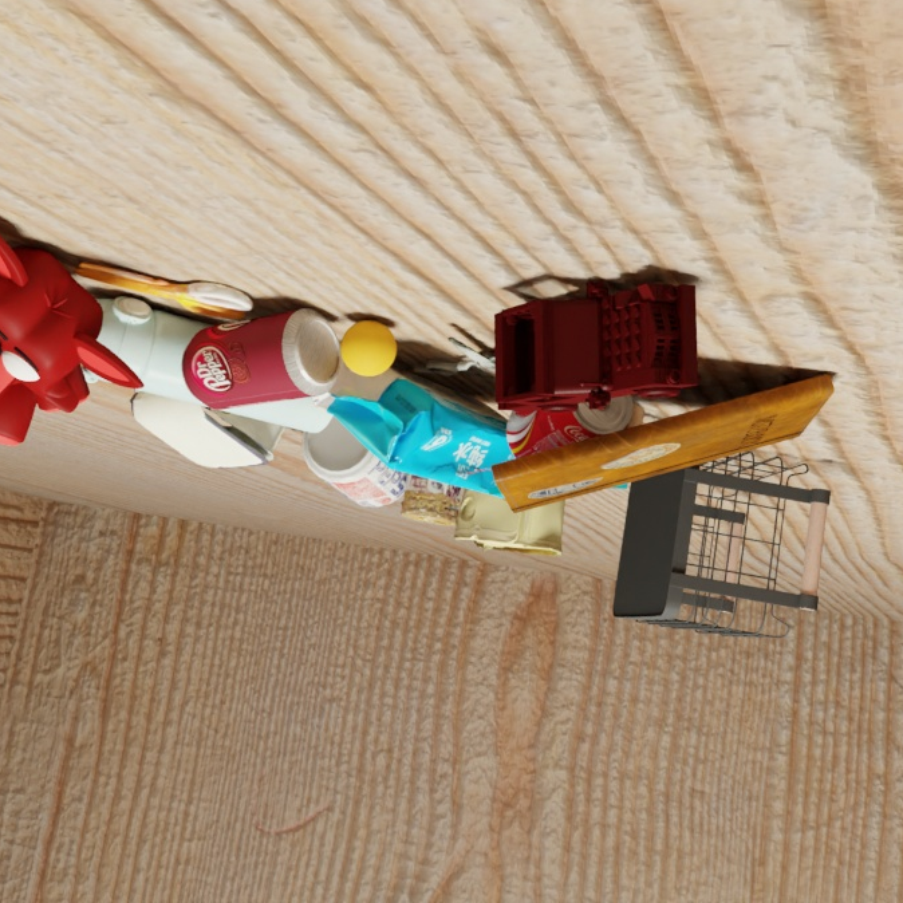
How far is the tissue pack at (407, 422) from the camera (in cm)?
101.0
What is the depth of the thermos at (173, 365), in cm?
98.5
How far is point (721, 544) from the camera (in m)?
1.12
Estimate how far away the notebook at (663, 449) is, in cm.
90.8
